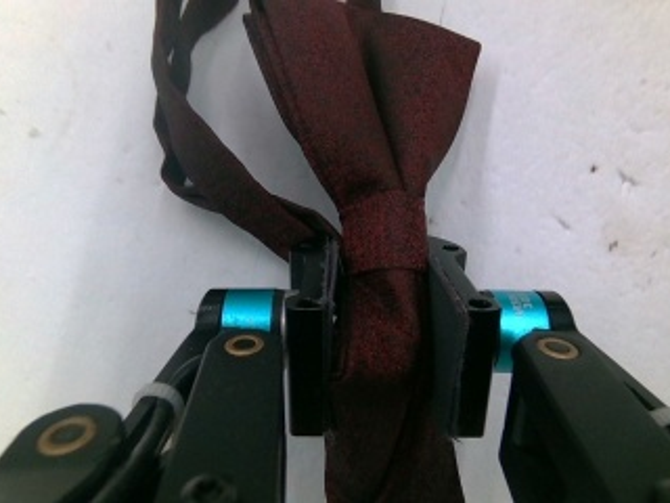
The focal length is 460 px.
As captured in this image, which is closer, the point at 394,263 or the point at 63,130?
the point at 394,263

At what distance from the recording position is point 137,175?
0.125 meters

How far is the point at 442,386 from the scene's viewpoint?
80 millimetres

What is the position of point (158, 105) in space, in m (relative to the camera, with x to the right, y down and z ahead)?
(-0.050, -0.041, 0.126)

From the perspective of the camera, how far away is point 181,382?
0.228 feet

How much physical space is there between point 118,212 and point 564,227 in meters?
0.119

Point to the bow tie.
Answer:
[377, 158]

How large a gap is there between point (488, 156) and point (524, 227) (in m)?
0.021

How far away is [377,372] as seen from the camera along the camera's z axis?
0.272 feet

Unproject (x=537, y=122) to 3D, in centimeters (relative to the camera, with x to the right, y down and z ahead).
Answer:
(5.4, -3.5, 12.2)

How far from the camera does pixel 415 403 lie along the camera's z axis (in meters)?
0.085

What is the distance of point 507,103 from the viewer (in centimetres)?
12.3

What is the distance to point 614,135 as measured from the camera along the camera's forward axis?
0.121m

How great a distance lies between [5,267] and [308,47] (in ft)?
0.340

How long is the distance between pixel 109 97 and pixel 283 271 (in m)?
0.072

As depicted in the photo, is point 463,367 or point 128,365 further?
point 128,365

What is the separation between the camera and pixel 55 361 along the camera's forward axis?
12.0 cm

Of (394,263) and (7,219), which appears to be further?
(7,219)
